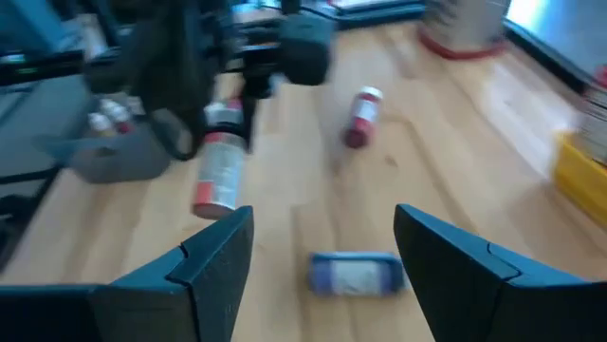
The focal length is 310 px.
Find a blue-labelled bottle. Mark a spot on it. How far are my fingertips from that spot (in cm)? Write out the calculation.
Where the fingertips would meet: pixel (331, 220), depth ≈ 10.9 cm
Blue-labelled bottle: pixel (358, 274), depth ≈ 25.4 cm
Ahead = object depth - fingertip depth = 25.4 - 10.9 = 14.5 cm
Right of the fingertips ≈ 3.6 cm
Down from the fingertips ≈ 6.9 cm
Total distance = √(ahead² + right² + down²) = √(14.5² + 3.6² + 6.9²) = 16.5 cm
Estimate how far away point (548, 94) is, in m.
0.422
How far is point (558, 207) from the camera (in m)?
0.307
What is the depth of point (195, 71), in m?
0.183
